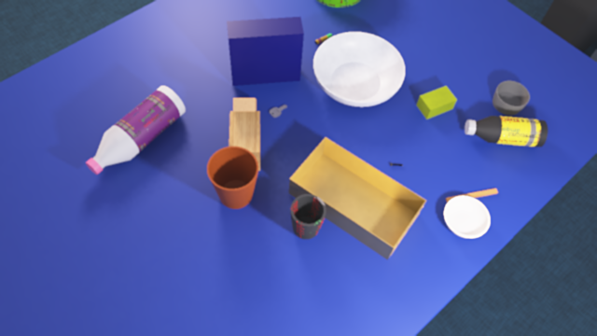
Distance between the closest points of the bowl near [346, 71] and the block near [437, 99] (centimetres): 5
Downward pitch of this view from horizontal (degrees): 60
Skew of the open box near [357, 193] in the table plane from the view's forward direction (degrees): 59
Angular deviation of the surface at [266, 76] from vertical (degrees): 0
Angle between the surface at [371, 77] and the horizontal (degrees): 0
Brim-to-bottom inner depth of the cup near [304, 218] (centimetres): 7
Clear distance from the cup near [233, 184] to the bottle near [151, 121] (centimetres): 16
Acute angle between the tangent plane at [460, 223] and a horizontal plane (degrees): 0
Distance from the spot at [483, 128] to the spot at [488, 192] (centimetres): 13
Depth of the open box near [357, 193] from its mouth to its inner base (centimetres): 6
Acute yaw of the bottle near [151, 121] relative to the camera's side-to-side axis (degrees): 52
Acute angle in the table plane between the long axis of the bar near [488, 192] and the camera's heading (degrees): 73
